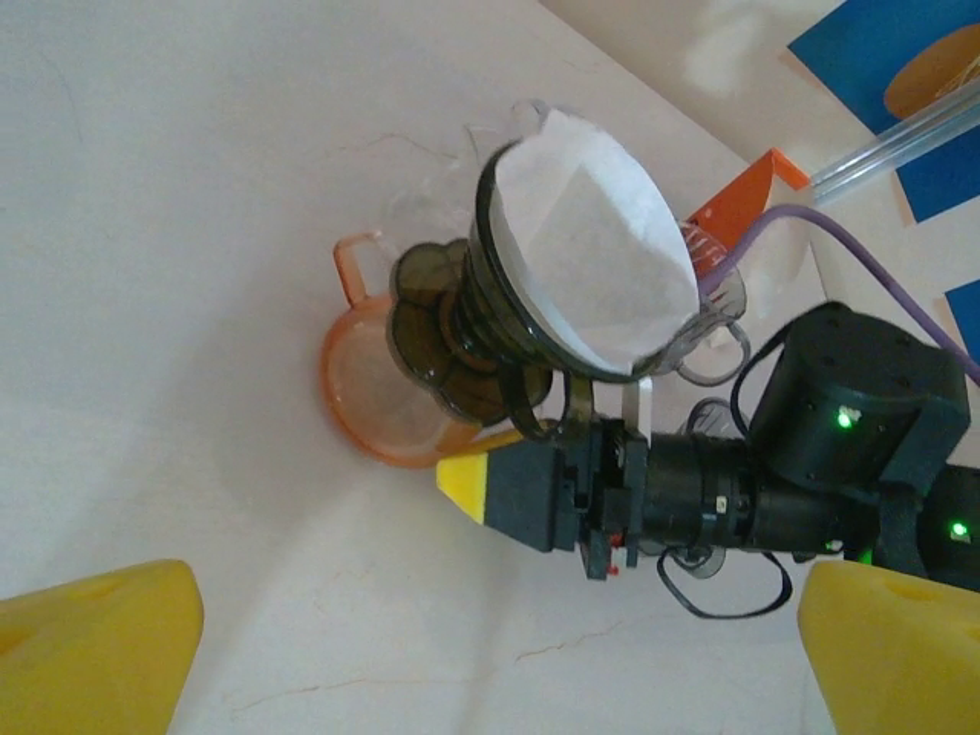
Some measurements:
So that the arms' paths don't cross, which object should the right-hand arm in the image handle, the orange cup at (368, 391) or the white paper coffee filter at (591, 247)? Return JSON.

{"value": "the white paper coffee filter"}

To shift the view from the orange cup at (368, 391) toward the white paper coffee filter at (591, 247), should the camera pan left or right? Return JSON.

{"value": "right"}

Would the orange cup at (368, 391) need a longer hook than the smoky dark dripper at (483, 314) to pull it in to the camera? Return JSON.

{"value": "yes"}

